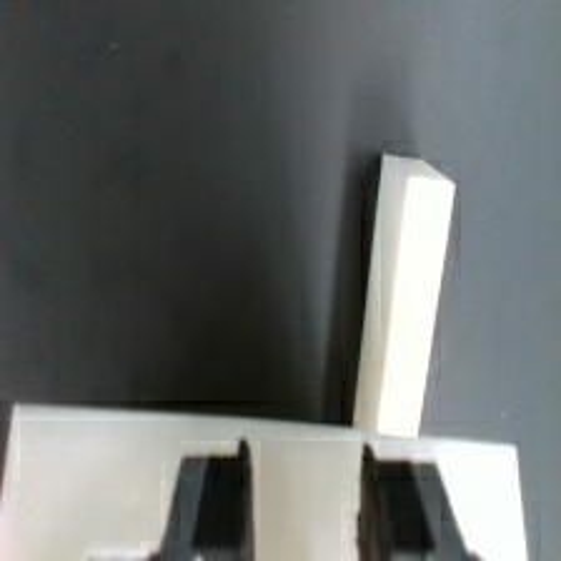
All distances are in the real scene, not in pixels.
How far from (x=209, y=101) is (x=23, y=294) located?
0.098m

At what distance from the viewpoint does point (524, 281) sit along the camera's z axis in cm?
21.6

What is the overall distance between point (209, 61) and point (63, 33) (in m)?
0.058

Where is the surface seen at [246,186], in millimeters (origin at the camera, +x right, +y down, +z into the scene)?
(-18, -24, 184)

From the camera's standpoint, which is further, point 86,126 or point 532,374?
point 532,374

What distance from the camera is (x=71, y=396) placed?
193 millimetres

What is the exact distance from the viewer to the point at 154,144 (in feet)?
0.574

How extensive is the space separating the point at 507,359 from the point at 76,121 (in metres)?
0.230

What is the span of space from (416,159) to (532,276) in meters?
0.081

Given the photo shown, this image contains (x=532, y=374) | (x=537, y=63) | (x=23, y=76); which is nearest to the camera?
(x=23, y=76)

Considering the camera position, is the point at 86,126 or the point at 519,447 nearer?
the point at 86,126

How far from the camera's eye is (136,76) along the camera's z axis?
0.169 metres

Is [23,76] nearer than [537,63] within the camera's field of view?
Yes

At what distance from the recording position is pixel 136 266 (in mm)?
184

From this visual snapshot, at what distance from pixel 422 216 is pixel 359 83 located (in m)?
0.045

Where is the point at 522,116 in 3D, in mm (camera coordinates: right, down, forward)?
(118, -45, 197)

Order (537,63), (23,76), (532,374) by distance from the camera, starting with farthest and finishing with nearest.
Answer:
(532,374)
(537,63)
(23,76)

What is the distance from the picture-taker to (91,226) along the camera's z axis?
0.178 meters

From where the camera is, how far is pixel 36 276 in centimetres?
17.9

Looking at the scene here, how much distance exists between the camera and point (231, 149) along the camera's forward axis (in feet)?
0.591

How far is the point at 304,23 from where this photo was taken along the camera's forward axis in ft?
0.571

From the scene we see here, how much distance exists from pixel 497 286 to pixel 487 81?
6.3cm

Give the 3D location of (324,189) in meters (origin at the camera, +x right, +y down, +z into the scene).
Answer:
(0.019, -0.024, 0.190)
